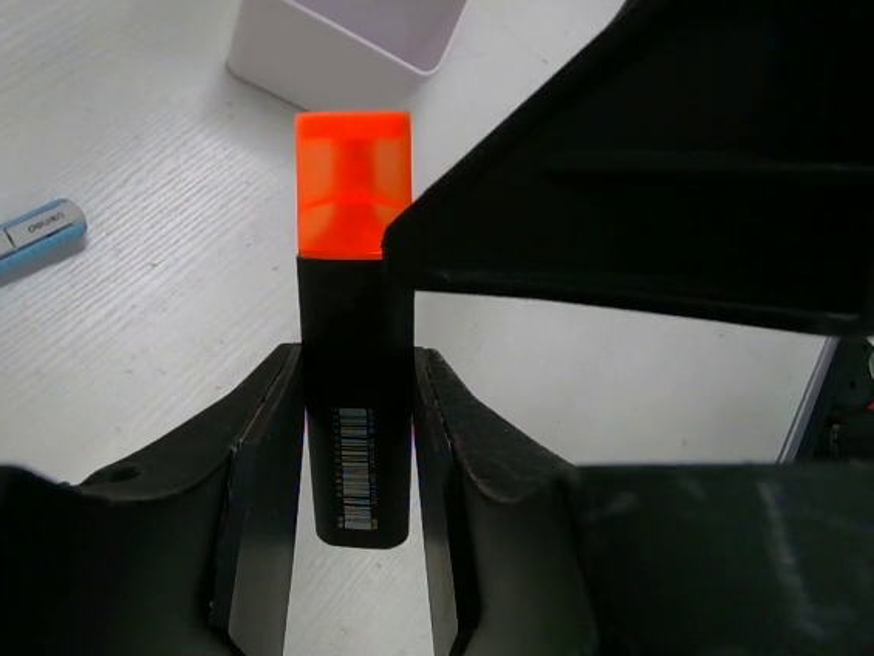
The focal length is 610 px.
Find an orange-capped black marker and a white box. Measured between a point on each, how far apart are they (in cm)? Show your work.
Orange-capped black marker: pixel (353, 153), depth ≈ 13.0 cm
White box: pixel (353, 5), depth ≈ 31.4 cm
Difference in the image plane ≈ 12.1 cm
Depth difference = 31.4 − 13.0 = 18.4 cm
Distance = √(difference in the image plane² + depth difference²) = √(12.1² + 18.4²) = 22.0 cm
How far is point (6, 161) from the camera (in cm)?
26.4
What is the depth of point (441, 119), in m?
0.37
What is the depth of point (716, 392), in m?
0.41
